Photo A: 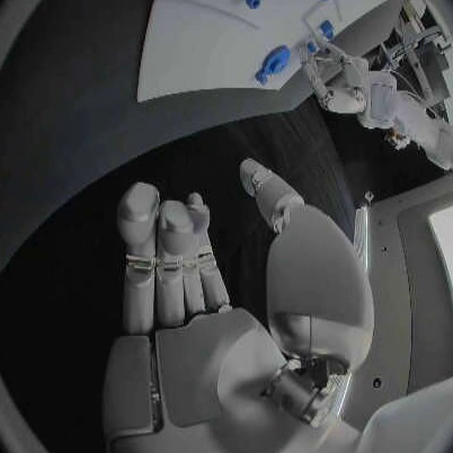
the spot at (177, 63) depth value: 13 cm
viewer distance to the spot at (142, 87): 13 cm
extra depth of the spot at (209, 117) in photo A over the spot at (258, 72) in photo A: 9 cm
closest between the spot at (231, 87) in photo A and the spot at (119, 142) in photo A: the spot at (119, 142) in photo A
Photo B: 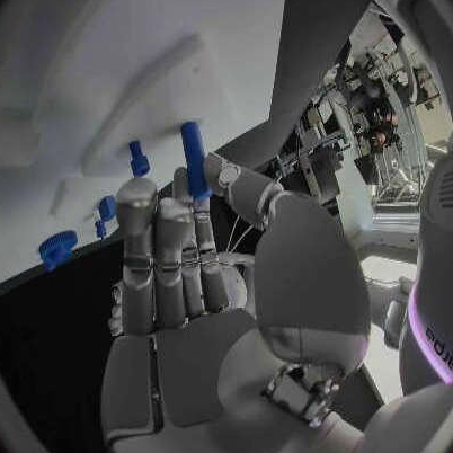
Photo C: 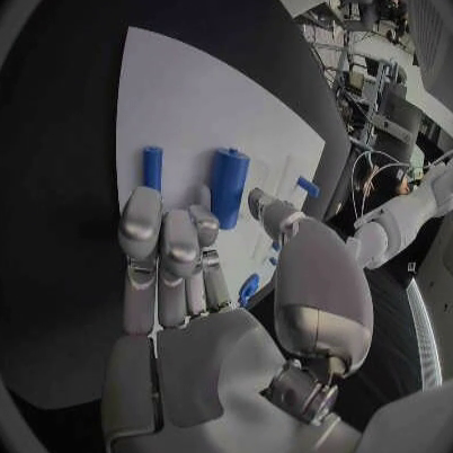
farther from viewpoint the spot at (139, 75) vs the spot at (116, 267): the spot at (116, 267)
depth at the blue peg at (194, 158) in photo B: 11 cm
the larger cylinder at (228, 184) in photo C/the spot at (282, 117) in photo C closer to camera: the larger cylinder at (228, 184) in photo C
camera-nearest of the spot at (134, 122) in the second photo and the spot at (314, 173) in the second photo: the spot at (134, 122) in the second photo
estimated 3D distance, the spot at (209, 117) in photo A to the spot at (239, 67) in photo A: 14 cm
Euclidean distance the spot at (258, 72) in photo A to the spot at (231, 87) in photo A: 6 cm
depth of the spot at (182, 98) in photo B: 8 cm
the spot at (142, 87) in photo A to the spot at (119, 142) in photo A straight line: 9 cm
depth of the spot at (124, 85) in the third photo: 7 cm
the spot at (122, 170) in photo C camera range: 9 cm
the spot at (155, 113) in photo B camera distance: 8 cm
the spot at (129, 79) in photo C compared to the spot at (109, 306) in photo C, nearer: the spot at (129, 79) in photo C
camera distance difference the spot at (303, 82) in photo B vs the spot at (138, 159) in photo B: 4 cm
